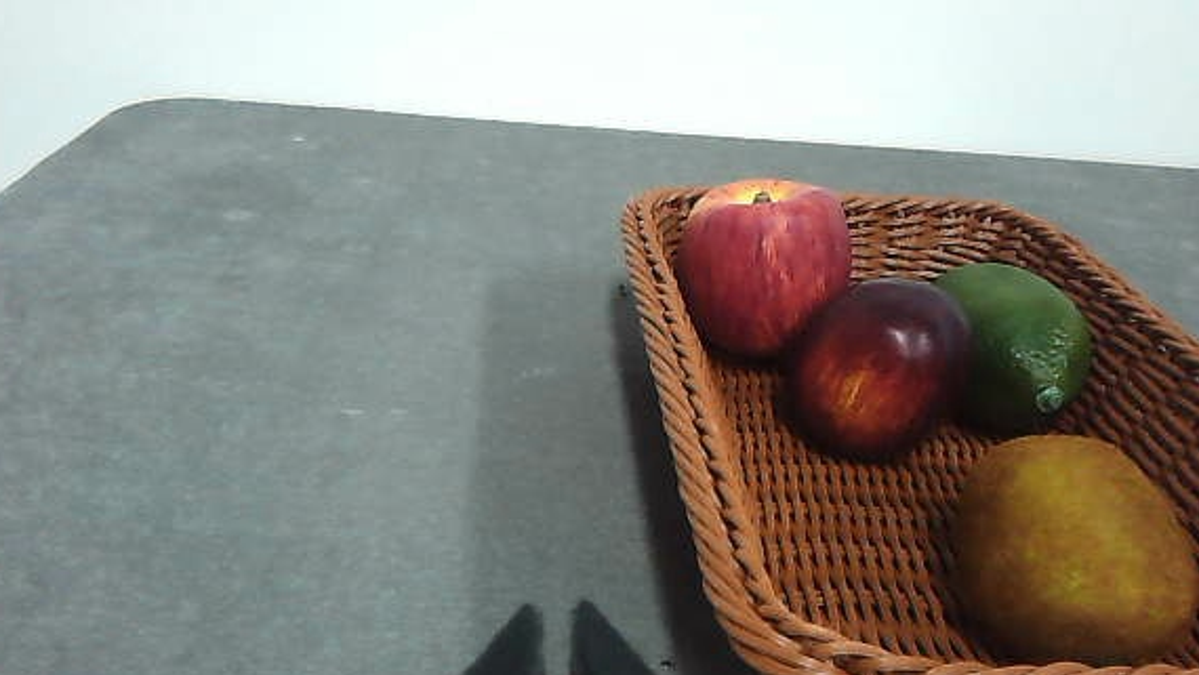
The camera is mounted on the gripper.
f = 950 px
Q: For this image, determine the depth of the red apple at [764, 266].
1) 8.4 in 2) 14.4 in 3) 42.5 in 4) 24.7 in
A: 2) 14.4 in
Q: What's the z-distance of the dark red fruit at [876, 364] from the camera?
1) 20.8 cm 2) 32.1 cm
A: 2) 32.1 cm
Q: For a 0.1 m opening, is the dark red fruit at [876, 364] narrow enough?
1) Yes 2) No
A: 1) Yes
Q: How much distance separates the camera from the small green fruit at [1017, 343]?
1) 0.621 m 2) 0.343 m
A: 2) 0.343 m
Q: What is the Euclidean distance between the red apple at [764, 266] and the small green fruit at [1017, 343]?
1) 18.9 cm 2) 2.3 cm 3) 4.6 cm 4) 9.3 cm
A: 4) 9.3 cm
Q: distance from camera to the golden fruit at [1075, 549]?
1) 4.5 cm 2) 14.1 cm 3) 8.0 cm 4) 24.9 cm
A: 4) 24.9 cm
